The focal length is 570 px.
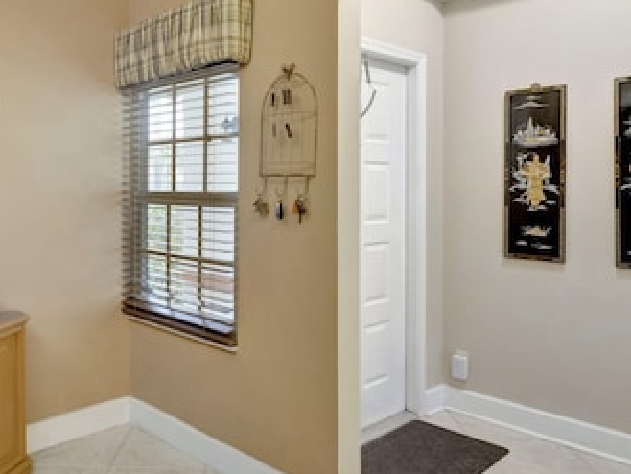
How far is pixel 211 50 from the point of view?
2.50 meters

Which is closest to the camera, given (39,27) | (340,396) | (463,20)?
(340,396)

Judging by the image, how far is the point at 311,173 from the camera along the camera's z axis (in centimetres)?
230

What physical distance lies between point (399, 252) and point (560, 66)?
4.39 ft

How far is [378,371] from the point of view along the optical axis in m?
3.45

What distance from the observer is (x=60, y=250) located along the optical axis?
2883 millimetres

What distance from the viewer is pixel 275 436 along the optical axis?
8.27 feet

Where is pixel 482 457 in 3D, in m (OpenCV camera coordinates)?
(0.81, 1.09, 3.08)

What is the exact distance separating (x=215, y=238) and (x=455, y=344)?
1.75 meters

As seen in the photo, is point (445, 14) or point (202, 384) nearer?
point (202, 384)

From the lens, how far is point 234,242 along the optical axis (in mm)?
2656

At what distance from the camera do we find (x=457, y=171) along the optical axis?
11.9 feet

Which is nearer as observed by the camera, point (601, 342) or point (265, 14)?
point (265, 14)

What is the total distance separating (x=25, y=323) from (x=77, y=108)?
1162mm

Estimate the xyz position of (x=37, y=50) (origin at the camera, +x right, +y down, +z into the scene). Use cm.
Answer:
(-144, -96, 272)

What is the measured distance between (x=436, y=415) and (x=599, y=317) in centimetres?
107

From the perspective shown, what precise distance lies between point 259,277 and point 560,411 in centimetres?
188

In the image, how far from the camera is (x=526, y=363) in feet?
11.3

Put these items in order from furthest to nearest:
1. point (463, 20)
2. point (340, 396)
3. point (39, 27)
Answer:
1. point (463, 20)
2. point (39, 27)
3. point (340, 396)

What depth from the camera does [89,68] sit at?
9.66ft

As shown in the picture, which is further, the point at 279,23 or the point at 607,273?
the point at 607,273

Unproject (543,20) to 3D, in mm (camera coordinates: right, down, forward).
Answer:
(1226, -1195, 3243)

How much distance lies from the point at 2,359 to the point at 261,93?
1658 mm
